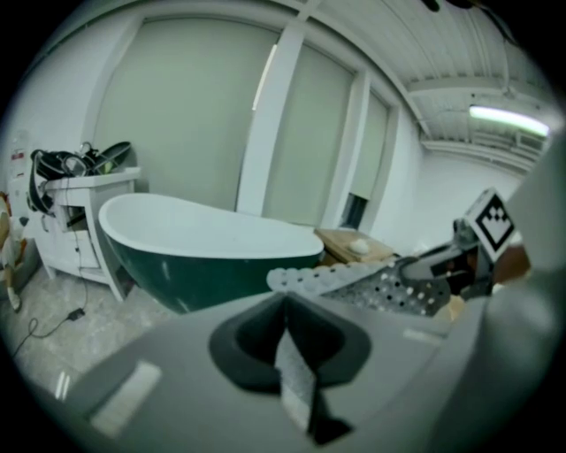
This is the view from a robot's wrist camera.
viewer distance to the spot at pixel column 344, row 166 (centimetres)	130.1
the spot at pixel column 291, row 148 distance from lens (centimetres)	114.1
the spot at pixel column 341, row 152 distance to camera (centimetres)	131.4
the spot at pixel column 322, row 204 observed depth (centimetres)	150.8
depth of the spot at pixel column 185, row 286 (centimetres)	40.4
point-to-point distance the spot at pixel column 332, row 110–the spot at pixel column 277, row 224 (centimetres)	138.0
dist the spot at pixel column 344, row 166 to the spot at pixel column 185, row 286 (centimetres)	161.8
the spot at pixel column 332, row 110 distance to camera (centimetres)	112.4
